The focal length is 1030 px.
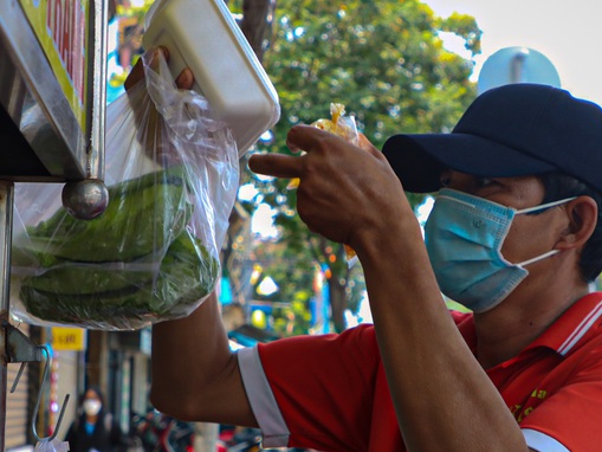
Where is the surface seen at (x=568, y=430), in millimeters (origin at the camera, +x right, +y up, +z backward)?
(385, -294, -1460)

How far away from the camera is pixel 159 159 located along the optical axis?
5.56 feet

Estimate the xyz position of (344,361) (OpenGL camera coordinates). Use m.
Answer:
(0.09, -0.29, -2.21)

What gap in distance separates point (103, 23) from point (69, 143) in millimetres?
287

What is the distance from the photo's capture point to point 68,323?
1.75 meters

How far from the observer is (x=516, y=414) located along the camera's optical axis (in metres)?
1.81

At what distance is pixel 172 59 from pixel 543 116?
733 mm

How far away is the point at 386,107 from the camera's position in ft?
41.0

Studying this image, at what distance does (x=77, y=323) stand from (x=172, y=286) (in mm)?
233

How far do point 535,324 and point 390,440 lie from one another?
0.38 m

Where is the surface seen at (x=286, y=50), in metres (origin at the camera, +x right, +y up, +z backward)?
(-0.16, 2.11, -12.47)

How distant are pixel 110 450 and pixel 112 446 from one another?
1.41 feet

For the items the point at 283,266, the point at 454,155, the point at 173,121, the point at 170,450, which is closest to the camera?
the point at 173,121

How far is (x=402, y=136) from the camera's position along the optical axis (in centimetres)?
207

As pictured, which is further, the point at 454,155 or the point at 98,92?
the point at 454,155

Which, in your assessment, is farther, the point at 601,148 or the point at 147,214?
the point at 601,148

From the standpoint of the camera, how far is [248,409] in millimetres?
2228

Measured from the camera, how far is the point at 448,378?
1.37m

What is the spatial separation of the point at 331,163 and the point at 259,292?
22896 mm

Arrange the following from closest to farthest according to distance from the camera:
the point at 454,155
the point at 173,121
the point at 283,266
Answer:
the point at 173,121, the point at 454,155, the point at 283,266

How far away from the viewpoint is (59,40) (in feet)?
4.23

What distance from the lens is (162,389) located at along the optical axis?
2206mm

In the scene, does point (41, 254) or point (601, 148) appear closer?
point (41, 254)
